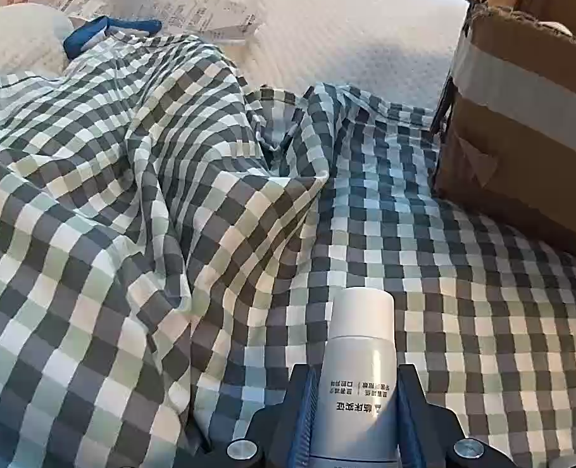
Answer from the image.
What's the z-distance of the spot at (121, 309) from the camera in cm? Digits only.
11.0

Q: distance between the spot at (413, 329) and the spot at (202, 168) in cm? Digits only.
11.8

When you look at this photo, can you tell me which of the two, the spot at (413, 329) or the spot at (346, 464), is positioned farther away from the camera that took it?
spot at (413, 329)

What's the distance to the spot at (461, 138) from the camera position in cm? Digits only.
17.7

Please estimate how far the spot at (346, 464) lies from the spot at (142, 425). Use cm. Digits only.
5.8

